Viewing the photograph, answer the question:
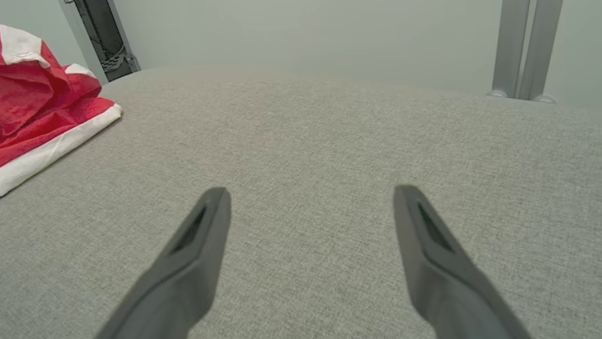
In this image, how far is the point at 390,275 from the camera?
22.8 cm

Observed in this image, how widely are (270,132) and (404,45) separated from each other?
1.466 ft

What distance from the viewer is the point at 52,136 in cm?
40.1

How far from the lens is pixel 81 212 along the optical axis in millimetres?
326

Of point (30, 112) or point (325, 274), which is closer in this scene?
point (325, 274)

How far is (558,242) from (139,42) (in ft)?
3.774

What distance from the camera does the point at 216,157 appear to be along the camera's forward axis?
0.355 m

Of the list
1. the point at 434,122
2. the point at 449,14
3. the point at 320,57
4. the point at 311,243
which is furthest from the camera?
the point at 320,57

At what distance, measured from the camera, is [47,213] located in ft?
1.093

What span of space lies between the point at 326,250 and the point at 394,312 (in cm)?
5.6

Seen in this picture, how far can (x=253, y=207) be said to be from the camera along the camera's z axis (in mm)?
293

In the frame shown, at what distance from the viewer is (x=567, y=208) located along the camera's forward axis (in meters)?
0.250

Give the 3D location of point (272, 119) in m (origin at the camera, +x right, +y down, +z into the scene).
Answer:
(-0.028, -0.049, 0.403)

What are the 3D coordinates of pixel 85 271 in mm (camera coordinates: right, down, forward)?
(-144, 68, 274)

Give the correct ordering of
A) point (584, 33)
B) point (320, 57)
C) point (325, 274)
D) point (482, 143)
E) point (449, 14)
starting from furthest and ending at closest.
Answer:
point (320, 57) > point (449, 14) > point (584, 33) > point (482, 143) > point (325, 274)

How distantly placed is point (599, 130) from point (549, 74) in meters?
0.350

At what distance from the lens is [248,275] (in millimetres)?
244

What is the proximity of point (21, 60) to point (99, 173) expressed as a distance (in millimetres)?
141

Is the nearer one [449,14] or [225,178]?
[225,178]

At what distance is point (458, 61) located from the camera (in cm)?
69.1

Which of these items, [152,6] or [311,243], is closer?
[311,243]

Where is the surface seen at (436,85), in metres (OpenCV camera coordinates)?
(0.241, -0.148, 0.735)

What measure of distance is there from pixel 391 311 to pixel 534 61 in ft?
1.883
